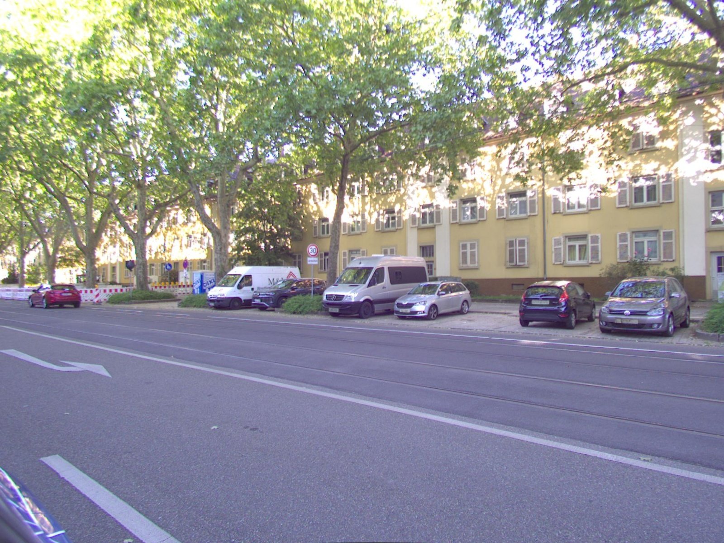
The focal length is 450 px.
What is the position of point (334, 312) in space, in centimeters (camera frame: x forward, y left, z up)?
(1860, 112, -164)

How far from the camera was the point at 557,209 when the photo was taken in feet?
86.0

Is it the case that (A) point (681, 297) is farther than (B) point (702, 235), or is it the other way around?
(B) point (702, 235)

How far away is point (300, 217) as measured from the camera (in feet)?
127

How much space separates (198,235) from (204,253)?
2392 mm

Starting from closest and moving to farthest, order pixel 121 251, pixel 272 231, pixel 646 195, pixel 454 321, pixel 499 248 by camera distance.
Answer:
pixel 454 321
pixel 646 195
pixel 499 248
pixel 272 231
pixel 121 251

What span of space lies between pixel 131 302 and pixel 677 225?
114 ft

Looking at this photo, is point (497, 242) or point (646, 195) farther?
point (497, 242)

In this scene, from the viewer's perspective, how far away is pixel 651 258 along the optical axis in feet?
76.7

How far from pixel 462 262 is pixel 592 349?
2140 cm

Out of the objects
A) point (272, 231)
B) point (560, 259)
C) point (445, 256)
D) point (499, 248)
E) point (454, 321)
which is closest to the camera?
point (454, 321)

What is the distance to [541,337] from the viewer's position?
11769mm

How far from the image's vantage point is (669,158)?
2263 centimetres

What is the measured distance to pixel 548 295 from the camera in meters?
13.9

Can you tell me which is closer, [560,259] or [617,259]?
[617,259]

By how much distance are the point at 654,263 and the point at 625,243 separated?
1.74m

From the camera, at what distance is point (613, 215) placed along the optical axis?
24.3 meters

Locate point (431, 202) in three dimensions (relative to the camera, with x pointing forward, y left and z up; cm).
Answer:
(3180, -494, 472)

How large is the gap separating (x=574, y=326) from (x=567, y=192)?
48.9ft

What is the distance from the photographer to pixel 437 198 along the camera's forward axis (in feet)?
103

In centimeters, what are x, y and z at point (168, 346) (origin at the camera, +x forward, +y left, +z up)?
(1059, 447, -168)

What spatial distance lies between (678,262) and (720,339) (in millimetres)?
13747

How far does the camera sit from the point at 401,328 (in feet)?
48.2
